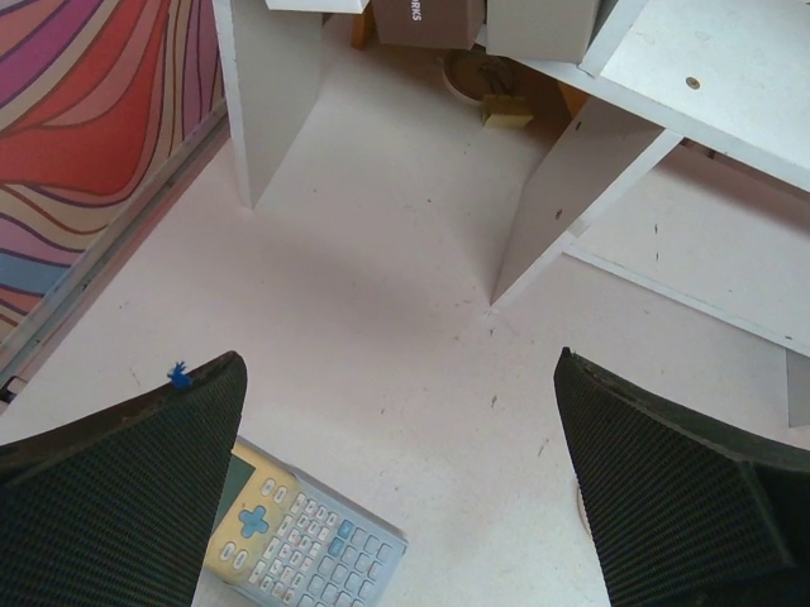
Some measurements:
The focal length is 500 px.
left or right from the jaws to the shelf leg @ 609,146	right
fingertip-to-calculator lateral offset	3.0 inches left
remaining end effector advance to the calculator	0.3 inches
the shelf leg @ 609,146 forward offset from fingertips along the tool axis	7.9 inches
